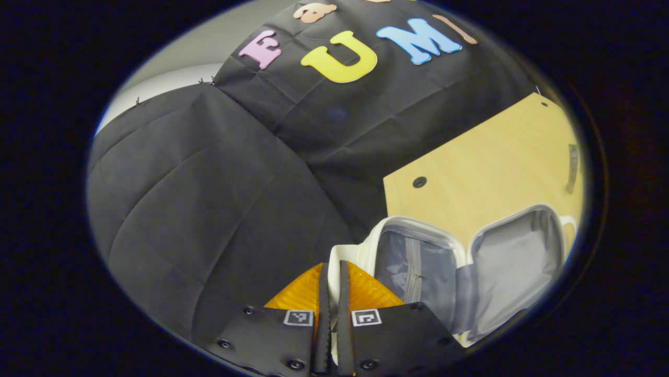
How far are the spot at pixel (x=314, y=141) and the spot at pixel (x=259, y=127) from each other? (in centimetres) ~43.8 cm
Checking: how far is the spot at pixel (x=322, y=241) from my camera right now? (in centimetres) About 92.1 cm from the camera.
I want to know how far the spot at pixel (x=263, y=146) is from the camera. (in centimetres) 98.1 cm.
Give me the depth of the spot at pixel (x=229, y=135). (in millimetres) Looks like 819 mm.
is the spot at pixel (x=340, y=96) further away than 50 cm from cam yes
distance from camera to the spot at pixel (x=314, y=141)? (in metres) The depth is 1.058 m.
